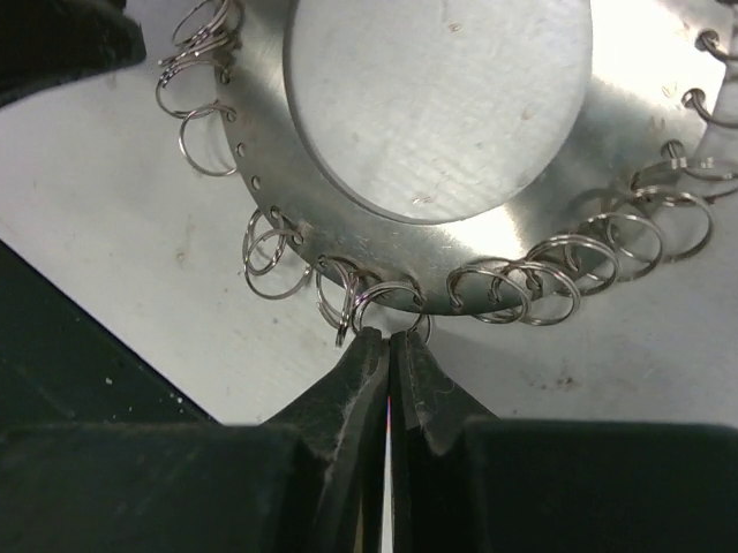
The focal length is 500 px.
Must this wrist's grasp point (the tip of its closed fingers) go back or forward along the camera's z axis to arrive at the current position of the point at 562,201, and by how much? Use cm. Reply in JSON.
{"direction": "back", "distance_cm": 2.4}

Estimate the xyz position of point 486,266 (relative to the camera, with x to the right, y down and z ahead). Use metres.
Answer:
(0.033, -0.003, 0.138)

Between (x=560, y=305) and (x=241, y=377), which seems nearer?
(x=560, y=305)

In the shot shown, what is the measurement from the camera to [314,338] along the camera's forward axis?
177 mm

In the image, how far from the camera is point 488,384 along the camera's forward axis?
0.150m

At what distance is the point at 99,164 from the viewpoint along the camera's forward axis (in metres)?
0.204

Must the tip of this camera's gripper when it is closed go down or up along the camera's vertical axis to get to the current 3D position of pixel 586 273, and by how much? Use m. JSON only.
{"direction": "up", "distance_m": 0.019}

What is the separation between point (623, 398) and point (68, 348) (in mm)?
246

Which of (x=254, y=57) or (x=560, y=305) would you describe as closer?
(x=560, y=305)

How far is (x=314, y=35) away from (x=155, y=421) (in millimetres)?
183

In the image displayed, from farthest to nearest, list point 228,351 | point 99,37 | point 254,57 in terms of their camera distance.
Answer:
1. point 228,351
2. point 254,57
3. point 99,37

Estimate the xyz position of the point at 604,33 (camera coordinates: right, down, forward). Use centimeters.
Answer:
(5.5, -5.6, 11.2)

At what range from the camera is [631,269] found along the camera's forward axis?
0.122 meters

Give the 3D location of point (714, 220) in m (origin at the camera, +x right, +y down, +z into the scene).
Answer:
(0.081, -0.013, 0.111)

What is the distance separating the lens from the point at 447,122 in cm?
13.4

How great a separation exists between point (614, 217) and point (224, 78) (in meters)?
0.125

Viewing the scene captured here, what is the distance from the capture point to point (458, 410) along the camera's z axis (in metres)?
0.083

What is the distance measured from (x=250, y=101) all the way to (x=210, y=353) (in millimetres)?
100

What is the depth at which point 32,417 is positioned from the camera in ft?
0.930

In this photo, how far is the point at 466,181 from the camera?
13.7cm

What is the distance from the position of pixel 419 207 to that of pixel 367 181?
18 mm

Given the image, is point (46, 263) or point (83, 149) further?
point (46, 263)

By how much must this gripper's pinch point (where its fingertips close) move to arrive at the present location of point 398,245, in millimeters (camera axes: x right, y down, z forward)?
(3, -27, 0)

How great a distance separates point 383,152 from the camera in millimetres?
145

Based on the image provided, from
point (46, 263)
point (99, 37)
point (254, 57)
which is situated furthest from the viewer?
point (46, 263)

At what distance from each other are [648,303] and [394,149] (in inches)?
3.14

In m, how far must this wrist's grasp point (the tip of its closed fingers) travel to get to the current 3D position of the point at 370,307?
0.015
